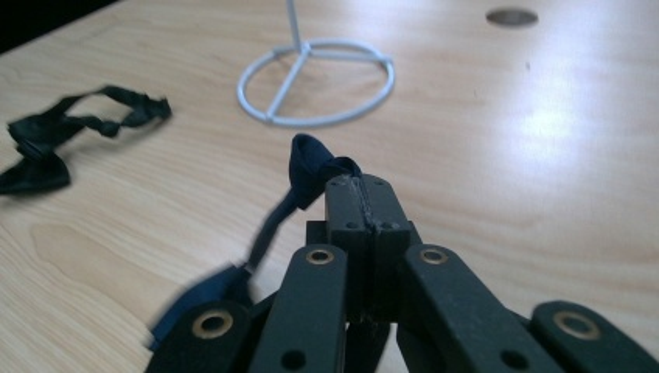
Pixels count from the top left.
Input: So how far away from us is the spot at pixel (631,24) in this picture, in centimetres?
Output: ~30.9cm
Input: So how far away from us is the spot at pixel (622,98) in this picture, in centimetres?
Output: ~23.9cm
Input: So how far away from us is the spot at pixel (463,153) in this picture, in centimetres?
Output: ~21.8cm
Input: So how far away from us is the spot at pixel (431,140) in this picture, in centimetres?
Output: ~23.0cm
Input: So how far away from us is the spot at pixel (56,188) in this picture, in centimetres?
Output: ~23.6cm
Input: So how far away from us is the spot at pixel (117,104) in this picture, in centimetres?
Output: ~30.1cm
